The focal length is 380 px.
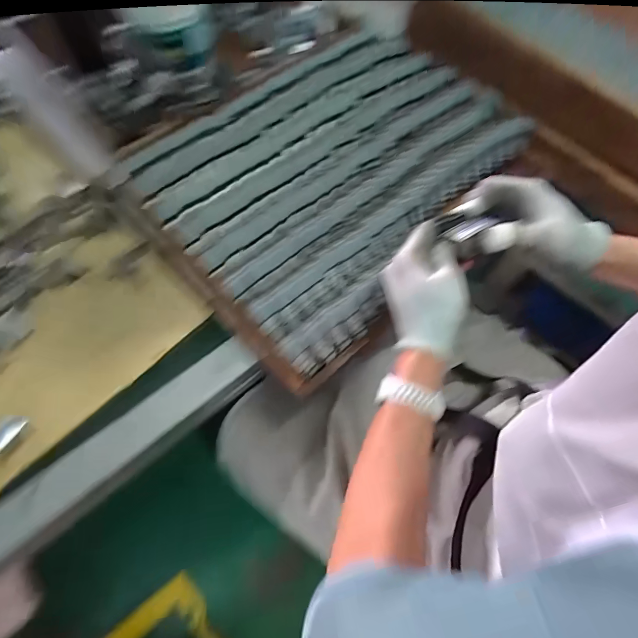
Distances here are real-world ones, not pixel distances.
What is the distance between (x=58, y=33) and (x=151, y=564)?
54.02 inches

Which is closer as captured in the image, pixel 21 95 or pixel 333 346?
pixel 333 346

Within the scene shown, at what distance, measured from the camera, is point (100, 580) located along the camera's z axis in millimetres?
1133

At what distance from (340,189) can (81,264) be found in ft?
1.18

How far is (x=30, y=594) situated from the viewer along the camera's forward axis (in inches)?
28.68

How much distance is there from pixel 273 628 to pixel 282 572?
0.15 m

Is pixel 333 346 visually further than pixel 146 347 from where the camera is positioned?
No

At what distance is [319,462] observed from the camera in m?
0.47

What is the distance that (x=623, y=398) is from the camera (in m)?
0.17

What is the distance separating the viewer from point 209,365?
1.620 feet

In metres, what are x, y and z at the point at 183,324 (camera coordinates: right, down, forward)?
(-0.180, 0.008, 0.505)

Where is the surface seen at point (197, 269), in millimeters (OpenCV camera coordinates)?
(-150, -60, 467)

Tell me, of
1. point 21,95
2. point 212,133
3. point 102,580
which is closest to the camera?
point 212,133

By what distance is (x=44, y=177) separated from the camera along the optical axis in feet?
1.78

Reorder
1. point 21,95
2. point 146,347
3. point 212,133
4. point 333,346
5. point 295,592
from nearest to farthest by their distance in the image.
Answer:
point 333,346 → point 146,347 → point 212,133 → point 21,95 → point 295,592

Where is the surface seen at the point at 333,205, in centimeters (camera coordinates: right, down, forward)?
(1.8, -14.2, 47.9)

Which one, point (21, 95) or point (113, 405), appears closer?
point (113, 405)

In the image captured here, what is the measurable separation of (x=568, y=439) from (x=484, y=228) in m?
0.24

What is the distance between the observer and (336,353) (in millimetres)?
433

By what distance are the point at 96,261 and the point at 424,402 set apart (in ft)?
1.52

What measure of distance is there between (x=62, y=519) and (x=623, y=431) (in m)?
0.53

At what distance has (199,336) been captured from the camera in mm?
488

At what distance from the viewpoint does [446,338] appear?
1.145 ft
